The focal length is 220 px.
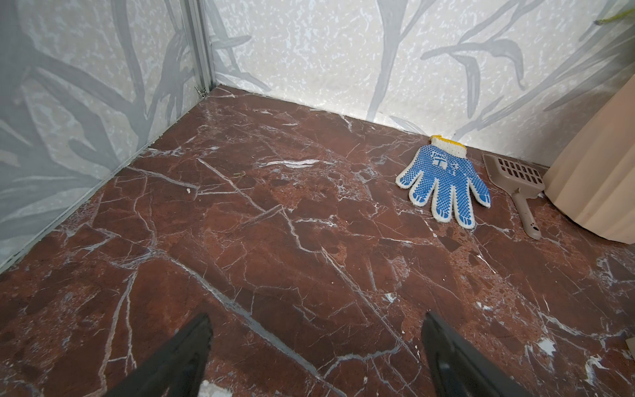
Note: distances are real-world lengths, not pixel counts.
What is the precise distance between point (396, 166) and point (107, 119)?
46.9 centimetres

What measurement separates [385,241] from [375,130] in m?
0.260

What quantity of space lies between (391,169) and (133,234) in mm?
379

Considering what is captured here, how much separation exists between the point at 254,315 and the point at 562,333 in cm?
34.2

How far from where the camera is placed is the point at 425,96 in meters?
0.480

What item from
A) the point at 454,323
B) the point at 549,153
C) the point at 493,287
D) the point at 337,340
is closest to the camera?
the point at 337,340

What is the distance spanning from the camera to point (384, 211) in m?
0.328

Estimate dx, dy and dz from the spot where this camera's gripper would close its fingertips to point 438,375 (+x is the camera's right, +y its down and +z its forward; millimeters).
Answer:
(47, 11, -11)

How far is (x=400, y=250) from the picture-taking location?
28.9 cm

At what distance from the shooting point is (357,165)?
1.269ft

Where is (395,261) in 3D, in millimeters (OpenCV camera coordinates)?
(98, 75, 277)

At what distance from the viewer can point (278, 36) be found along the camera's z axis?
1.491 ft

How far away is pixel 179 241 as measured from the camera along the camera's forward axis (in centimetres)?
25.1

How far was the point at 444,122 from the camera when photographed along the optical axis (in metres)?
0.507

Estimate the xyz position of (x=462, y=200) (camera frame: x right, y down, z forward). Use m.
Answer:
(0.239, 0.005, 0.363)

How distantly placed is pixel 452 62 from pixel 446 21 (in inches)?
2.71

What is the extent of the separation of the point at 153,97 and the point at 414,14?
49.3 centimetres

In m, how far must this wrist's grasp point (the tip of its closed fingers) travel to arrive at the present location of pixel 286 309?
0.143

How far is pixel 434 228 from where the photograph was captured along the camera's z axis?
12.71 inches

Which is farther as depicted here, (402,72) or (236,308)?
(402,72)

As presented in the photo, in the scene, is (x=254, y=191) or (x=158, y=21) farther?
(x=158, y=21)

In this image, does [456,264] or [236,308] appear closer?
[236,308]

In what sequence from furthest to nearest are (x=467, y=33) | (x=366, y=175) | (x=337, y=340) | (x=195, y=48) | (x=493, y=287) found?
(x=195, y=48) → (x=467, y=33) → (x=366, y=175) → (x=493, y=287) → (x=337, y=340)

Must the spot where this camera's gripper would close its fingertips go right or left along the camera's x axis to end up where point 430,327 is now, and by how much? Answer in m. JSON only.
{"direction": "right", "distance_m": 0.047}

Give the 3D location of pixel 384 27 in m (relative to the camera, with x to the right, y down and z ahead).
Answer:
(0.127, -0.297, 0.416)

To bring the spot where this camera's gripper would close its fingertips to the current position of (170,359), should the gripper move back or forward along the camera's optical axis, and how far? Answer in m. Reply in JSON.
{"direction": "back", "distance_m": 0.026}

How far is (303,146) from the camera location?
0.400m
